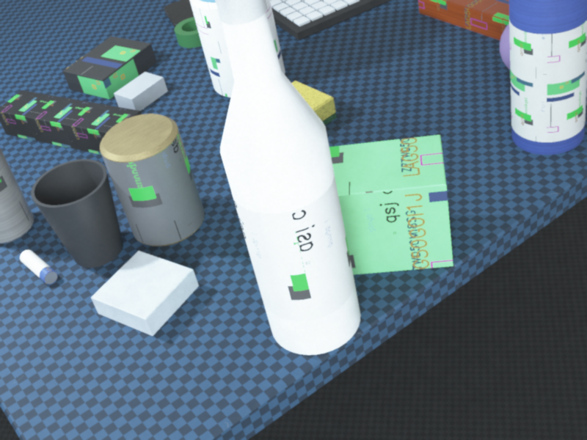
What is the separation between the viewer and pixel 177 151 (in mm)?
785

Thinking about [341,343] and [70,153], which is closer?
[341,343]

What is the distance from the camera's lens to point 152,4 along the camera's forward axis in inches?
49.97

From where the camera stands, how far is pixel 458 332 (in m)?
1.528

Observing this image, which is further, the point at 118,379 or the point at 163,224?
the point at 163,224

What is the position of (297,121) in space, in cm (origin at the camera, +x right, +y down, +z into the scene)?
(0.3, -6.6, 57.2)

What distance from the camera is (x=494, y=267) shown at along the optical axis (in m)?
1.635

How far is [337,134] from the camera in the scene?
3.030 ft

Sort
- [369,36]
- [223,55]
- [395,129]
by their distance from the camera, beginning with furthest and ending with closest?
[369,36], [223,55], [395,129]

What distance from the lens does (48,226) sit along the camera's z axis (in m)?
0.889

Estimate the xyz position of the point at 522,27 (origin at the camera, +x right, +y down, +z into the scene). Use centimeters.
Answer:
(20.3, -17.1, 76.0)

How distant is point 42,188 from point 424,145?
0.358m

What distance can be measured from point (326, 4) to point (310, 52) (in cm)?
9.5

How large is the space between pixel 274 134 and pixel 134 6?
78.7 centimetres

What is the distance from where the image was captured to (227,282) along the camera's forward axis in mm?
775

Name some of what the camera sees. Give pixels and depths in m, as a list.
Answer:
- battery (38, 267): 0.819 m

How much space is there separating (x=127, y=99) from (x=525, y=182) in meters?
0.486

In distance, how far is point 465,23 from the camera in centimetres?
104.4
